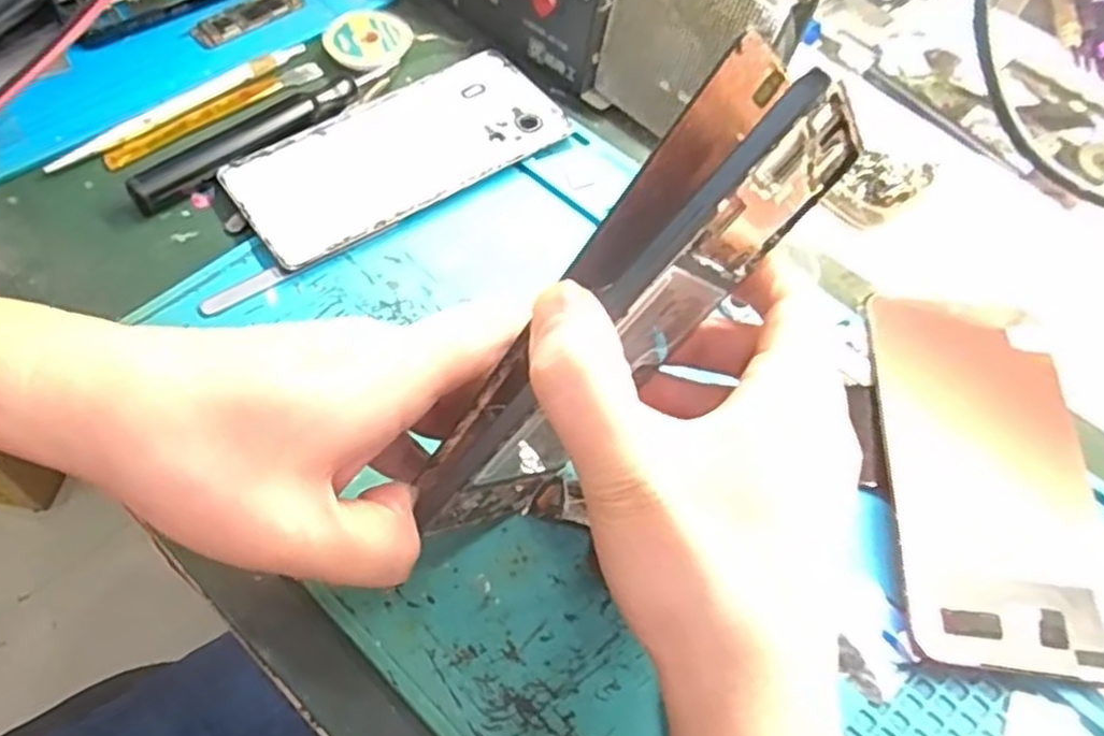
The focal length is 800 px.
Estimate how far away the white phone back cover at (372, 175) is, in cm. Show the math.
Opposite edges: (248, 225), (538, 88)
Real span across the line of sight ~ 15.5 cm
Span in the image = sqrt((538 - 248)**2 + (225 - 88)**2) = 321 px
Distance from the camera = focal length * real span / span in the image = 800 * 15.5 / 321 = 38.6 cm
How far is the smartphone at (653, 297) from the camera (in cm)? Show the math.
Opposite edges: (820, 68), (479, 521)
Real span across the line of sight ~ 17.1 cm
Span in the image = sqrt((820 - 479)**2 + (521 - 68)**2) = 567 px
Distance from the camera = focal length * real span / span in the image = 800 * 17.1 / 567 = 24.1 cm
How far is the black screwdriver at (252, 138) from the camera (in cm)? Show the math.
Opposite edges: (134, 201), (388, 70)
Real span across the line of sight ~ 14.1 cm
Span in the image = sqrt((388 - 134)**2 + (201 - 70)**2) = 286 px
Distance from the camera = focal length * real span / span in the image = 800 * 14.1 / 286 = 39.4 cm
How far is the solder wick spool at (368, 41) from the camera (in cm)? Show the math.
Opposite edges: (321, 40), (414, 40)
Real span across the line of sight ~ 4.9 cm
Span in the image = 414 - 321 = 93 px
Distance from the camera = focal length * real span / span in the image = 800 * 4.9 / 93 = 42.2 cm
